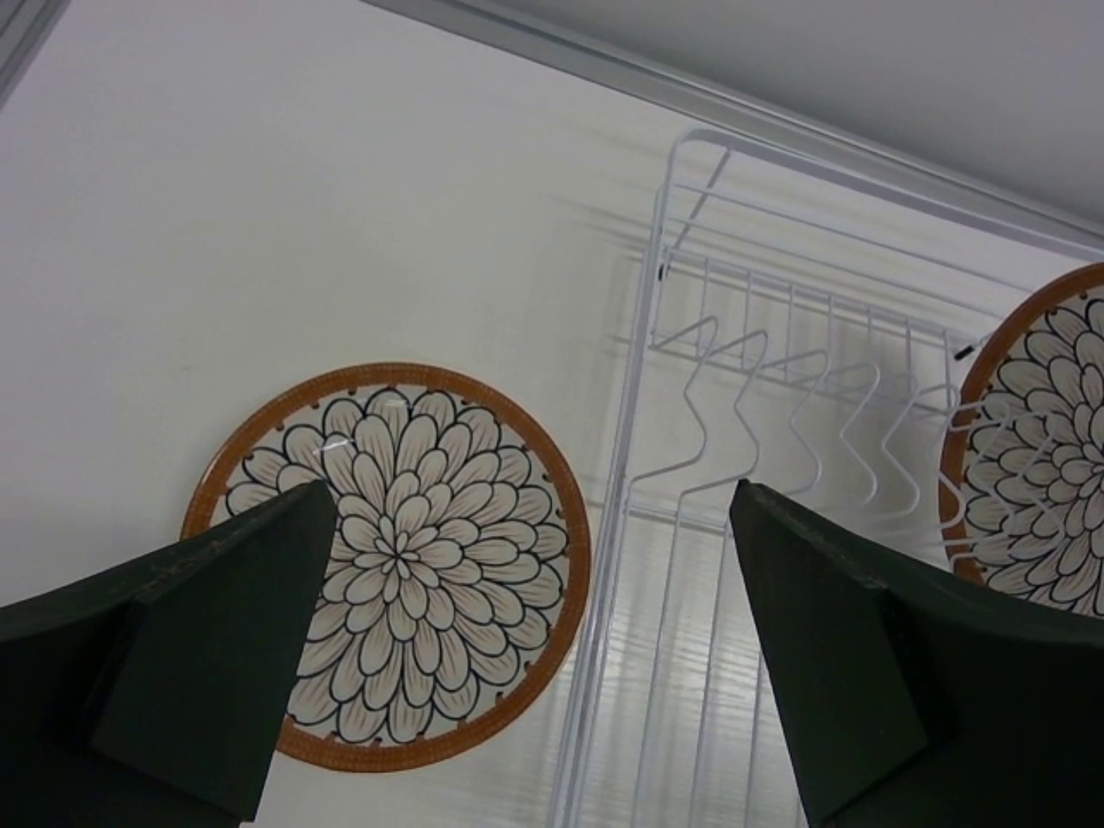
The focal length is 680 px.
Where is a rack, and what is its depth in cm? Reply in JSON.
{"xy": [799, 344], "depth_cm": 47.2}
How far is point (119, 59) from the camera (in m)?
0.431
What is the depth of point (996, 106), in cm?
52.2
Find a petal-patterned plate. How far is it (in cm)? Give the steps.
Location: (454, 595)
Opposite edges: (321, 377), (483, 739)
Apparent size = √((483 - 321)² + (739 - 377)²) = 397 px
Actual size ≈ 20.3 cm
Depth = focal length · actual size / apparent size = 680 · 20.3 / 397 = 34.8 cm
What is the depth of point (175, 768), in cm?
8.8
